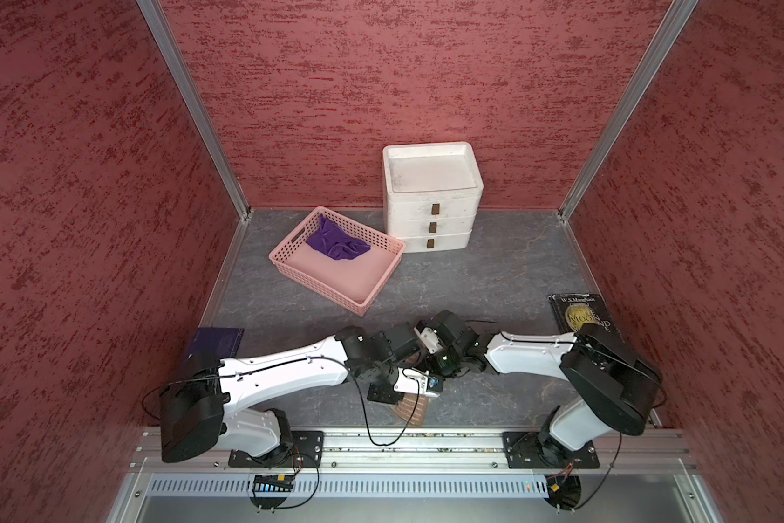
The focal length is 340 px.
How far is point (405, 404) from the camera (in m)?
0.810
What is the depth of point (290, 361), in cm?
48.2
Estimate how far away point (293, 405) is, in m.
0.818
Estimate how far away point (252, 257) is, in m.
1.102
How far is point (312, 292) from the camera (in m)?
1.014
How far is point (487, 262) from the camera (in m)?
1.096
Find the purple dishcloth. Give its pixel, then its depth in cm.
(330, 240), 110.0 cm
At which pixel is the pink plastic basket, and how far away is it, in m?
(355, 283), 1.039 m
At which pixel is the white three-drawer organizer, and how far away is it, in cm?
(430, 212), 97.8 cm
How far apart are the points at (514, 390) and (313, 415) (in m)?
0.495
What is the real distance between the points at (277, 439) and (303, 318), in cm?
37.2
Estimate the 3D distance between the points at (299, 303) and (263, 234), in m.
0.319
